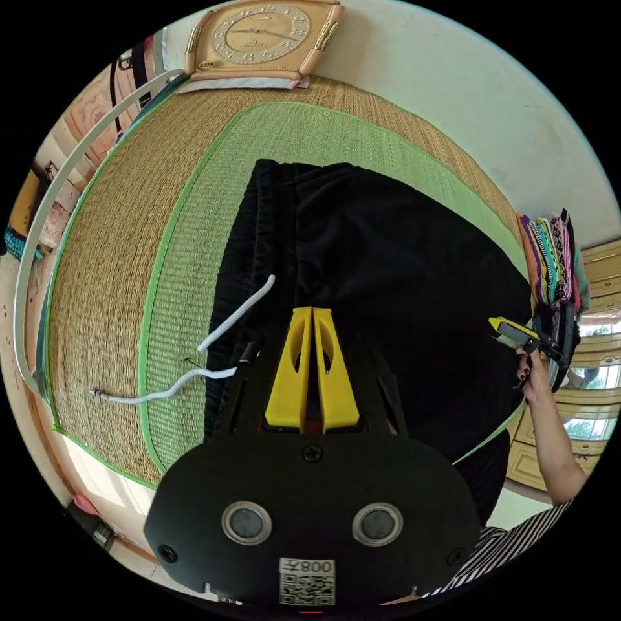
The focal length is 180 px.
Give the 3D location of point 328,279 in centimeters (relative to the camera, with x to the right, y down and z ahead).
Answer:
(1.7, -4.2, 20.2)

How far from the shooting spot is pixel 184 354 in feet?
0.56

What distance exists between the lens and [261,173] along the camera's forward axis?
172 mm

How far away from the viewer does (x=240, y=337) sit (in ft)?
0.56

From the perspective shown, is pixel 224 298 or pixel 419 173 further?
pixel 419 173

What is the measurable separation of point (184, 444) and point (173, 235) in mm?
260

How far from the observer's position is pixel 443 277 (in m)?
0.26

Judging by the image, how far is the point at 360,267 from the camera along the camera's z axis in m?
0.21

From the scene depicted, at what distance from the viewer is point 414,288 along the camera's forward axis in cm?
23.4

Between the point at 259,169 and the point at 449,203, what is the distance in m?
0.41

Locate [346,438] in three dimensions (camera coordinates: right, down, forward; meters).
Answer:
(0.011, 0.039, 0.051)

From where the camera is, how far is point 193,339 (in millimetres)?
175

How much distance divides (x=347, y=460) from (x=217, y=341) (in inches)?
6.75

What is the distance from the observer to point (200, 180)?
18.3cm

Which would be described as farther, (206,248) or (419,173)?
(419,173)

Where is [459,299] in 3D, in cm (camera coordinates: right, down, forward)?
(26.0, -3.2, 26.3)

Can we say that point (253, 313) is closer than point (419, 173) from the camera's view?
Yes

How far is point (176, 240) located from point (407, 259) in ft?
1.02

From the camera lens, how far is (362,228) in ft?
0.72

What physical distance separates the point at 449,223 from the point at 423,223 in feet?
0.31
